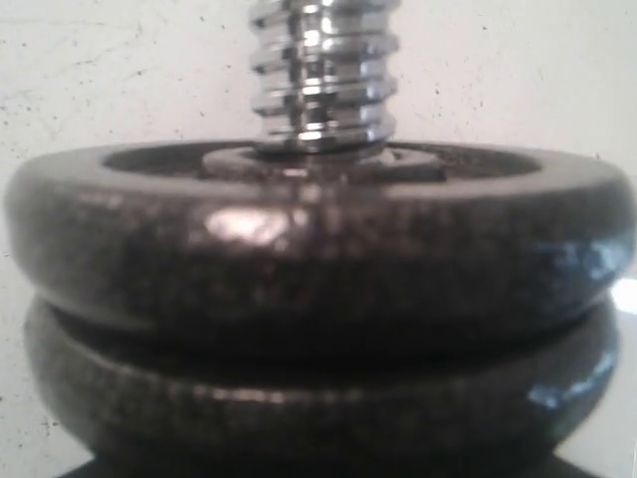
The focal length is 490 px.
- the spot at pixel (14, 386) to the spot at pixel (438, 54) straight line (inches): 8
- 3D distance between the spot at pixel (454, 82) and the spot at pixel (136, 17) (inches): 5
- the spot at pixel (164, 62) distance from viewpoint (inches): 5
